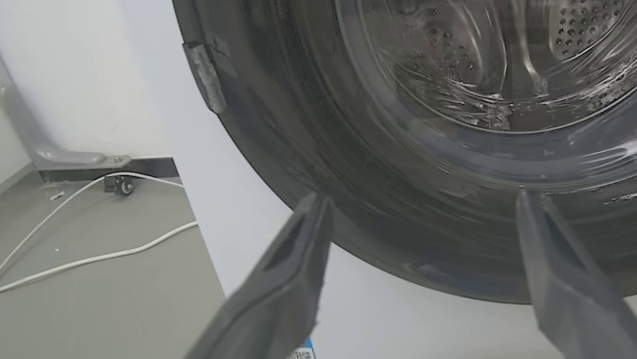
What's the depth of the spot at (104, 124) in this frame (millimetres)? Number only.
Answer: 1162
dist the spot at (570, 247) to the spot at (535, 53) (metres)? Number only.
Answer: 0.327
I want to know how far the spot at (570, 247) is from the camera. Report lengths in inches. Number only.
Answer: 2.9
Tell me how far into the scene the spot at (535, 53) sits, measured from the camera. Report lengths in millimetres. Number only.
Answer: 352
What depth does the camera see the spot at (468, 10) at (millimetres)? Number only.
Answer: 343
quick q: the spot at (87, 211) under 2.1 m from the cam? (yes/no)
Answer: yes
